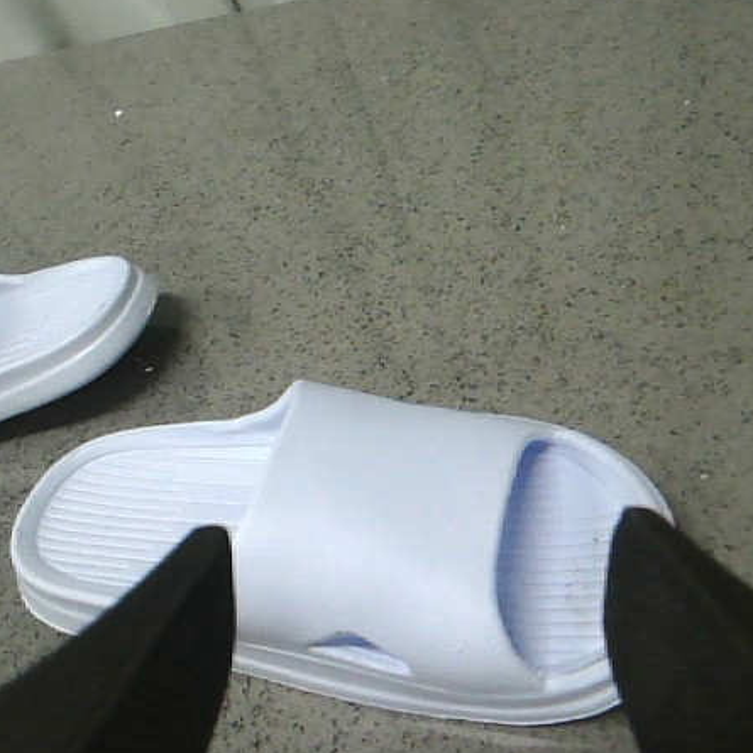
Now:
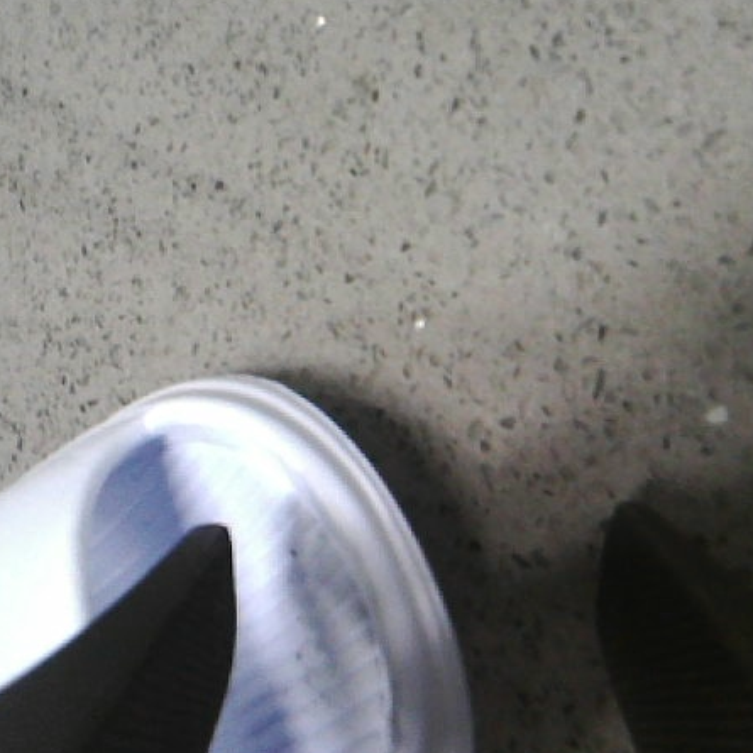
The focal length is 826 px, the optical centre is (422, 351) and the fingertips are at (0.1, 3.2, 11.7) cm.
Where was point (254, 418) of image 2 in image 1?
[619, 464]
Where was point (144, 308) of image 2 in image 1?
[534, 375]
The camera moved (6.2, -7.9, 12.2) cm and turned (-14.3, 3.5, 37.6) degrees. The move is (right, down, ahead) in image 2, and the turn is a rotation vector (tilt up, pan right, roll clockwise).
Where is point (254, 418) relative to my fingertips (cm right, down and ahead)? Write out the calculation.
In image 1: (619, 464)
Lens distortion: small
Corrected for the turn = (619, 464) rotated by (14.3, -3.5, -37.6) degrees = (534, 143)
Parallax in x = 534 − 254 = 280 px
Pixels from centre = 534 − 422 = 112 px
Depth = (focal length × move right − pixels from centre × move ahead) ÷ parallax = (826 × 6.2 − 112 × 12.2) ÷ 280 = (5121.2 − 1366.4) ÷ 280 = 3754.8 ÷ 280 = 13.4 cm
Right of the camera = (x − centre x) × depth ÷ focal length = (254 − 422) × 13.4 ÷ 826 = -2.7 cm
Down from the camera = (y − centre y) × depth ÷ focal length = (418 − 351) × 13.4 ÷ 826 = 1.1 cm
Offset = (right, down, depth) − fingertips = (-2.7, 1.1, 13.4) − (0.1, 3.2, 11.7) = (-2.8, -2.1, 1.7) cm
Between the fingers? no
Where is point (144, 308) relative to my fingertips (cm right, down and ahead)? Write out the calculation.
In image 1: (534, 375)
Lens distortion: small
Corrected for the turn = (534, 375) rotated by (14.3, -3.5, -37.6) degrees = (413, 121)
Parallax in x = 413 − 144 = 269 px
Pixels from centre = 413 − 422 = -9 px
Depth = (focal length × move right − pixels from centre × move ahead) ÷ parallax = (826 × 6.2 − (-9) × 12.2) ÷ 269 = (5121.2 − (-109.8)) ÷ 269 = 5231 ÷ 269 = 19.4 cm
Right of the camera = (x − centre x) × depth ÷ focal length = (144 − 422) × 19.4 ÷ 826 = -6.5 cm
Down from the camera = (y − centre y) × depth ÷ focal length = (308 − 351) × 19.4 ÷ 826 = -1.0 cm
Offset = (right, down, depth) − fingertips = (-6.5, -1.0, 19.4) − (0.1, 3.2, 11.7) = (-6.6, -4.2, 7.7) cm
Between the fingers? no
